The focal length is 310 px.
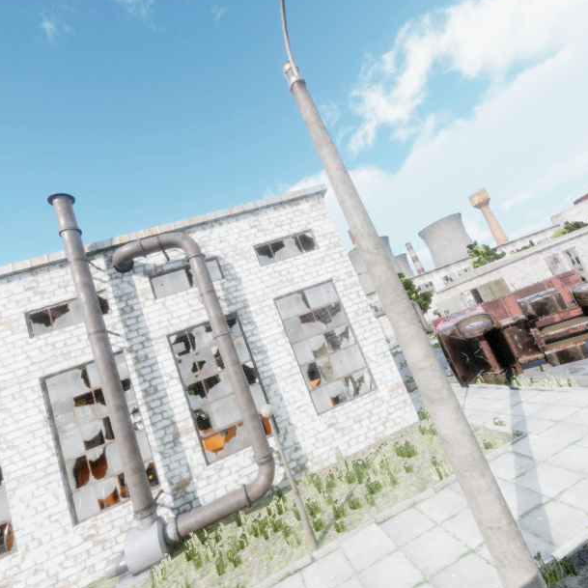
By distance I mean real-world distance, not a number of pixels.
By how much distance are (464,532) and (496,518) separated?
304 cm

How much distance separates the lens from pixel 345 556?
664 cm

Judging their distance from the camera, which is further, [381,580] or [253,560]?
[253,560]

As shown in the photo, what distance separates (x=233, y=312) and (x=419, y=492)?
8701 millimetres

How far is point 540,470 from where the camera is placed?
23.1ft

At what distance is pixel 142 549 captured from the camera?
8948mm

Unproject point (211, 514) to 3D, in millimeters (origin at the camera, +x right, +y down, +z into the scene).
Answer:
(-2619, 7013, 9709)

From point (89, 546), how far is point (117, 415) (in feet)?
14.6

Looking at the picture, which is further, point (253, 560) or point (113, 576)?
point (113, 576)

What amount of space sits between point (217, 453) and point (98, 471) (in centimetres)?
1449

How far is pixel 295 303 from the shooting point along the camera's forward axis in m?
24.8

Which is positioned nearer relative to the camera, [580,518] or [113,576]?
[580,518]

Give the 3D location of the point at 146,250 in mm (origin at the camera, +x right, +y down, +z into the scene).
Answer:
(-5572, -1637, 11585)

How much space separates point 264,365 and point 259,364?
0.20 metres

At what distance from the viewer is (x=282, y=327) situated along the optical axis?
12.9m

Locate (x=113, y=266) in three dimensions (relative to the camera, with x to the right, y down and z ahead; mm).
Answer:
(-7274, -1089, 12349)

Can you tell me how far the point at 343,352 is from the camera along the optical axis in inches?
714

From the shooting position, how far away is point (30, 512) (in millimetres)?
9900

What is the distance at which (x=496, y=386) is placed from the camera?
43.0 feet

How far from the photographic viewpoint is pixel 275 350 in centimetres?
1263

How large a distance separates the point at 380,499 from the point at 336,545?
1.88 meters

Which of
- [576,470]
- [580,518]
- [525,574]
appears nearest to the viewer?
[525,574]

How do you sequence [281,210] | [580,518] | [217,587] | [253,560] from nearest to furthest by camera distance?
[580,518]
[217,587]
[253,560]
[281,210]
